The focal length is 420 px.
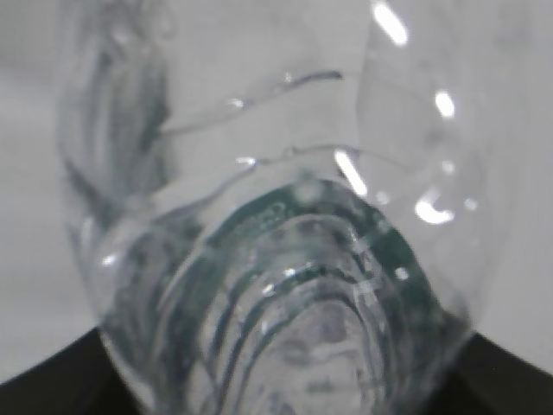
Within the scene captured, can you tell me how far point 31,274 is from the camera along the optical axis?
0.758 ft

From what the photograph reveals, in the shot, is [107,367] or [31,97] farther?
[31,97]

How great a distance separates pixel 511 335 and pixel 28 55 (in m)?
0.41

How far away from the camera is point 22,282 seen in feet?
0.74

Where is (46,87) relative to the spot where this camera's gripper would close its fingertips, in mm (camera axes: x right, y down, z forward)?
(-121, -80, 104)

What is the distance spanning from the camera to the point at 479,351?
7.7cm

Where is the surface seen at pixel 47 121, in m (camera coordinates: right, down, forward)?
(-0.123, -0.037, 0.227)

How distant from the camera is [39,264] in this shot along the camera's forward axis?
0.23 metres

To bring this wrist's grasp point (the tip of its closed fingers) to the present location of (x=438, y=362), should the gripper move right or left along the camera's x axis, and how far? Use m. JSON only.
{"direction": "right", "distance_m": 0.030}

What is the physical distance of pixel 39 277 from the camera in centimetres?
23.5

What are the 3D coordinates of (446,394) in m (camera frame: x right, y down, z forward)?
(0.029, 0.035, 0.074)

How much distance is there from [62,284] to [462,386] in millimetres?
236

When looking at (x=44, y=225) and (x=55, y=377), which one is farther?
(x=44, y=225)

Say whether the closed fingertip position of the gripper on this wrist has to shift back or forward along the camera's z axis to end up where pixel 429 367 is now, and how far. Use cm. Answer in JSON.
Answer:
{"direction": "back", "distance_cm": 3.6}

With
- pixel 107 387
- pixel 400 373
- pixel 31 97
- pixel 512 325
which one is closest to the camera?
pixel 107 387

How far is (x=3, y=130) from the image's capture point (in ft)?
0.69

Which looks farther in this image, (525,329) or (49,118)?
(525,329)

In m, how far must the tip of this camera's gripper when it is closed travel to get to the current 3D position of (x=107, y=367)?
0.06

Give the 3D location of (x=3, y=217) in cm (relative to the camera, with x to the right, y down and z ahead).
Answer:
(-13.9, 1.3, 21.6)

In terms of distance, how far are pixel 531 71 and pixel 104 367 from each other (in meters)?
0.41

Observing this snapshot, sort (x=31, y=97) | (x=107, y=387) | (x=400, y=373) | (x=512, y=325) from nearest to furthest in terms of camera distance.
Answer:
(x=107, y=387) → (x=400, y=373) → (x=31, y=97) → (x=512, y=325)

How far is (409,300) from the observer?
0.10 m

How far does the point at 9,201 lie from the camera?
0.713 ft

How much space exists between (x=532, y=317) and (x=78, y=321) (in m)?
0.36

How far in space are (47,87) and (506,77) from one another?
1.151 feet

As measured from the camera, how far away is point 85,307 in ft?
0.85

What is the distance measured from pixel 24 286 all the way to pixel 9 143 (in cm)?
7.7
